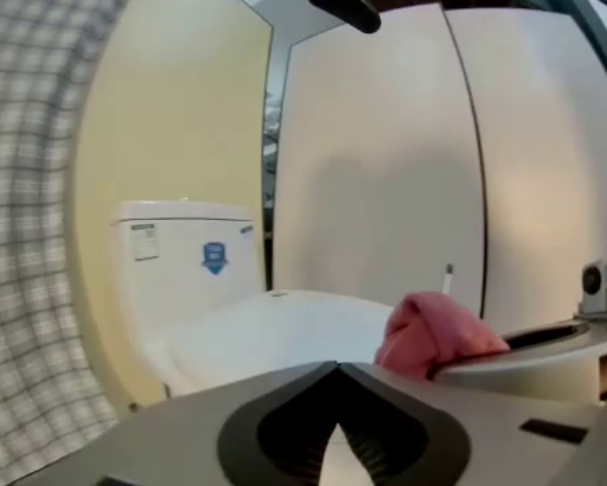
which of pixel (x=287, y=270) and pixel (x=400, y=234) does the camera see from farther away pixel (x=287, y=270)
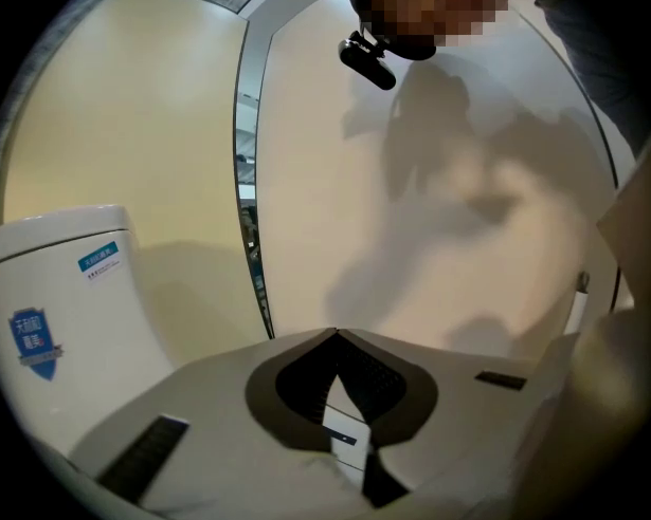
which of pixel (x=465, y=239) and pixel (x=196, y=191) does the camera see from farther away pixel (x=196, y=191)
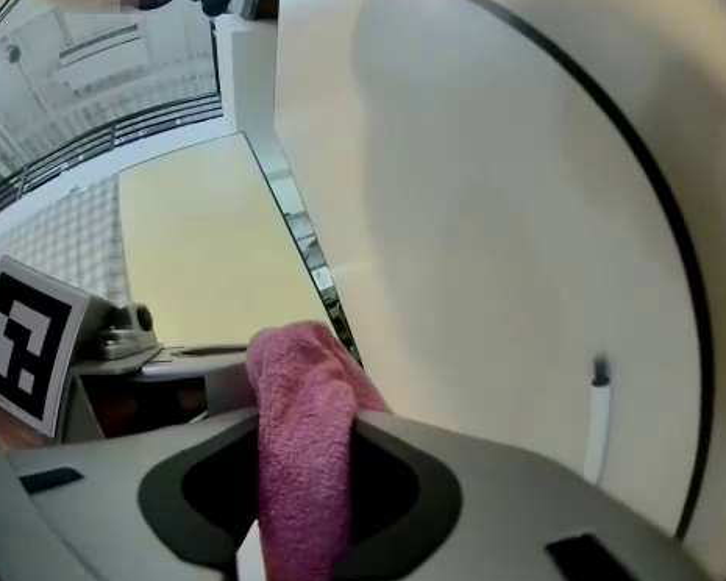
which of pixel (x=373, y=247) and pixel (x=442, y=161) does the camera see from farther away pixel (x=373, y=247)
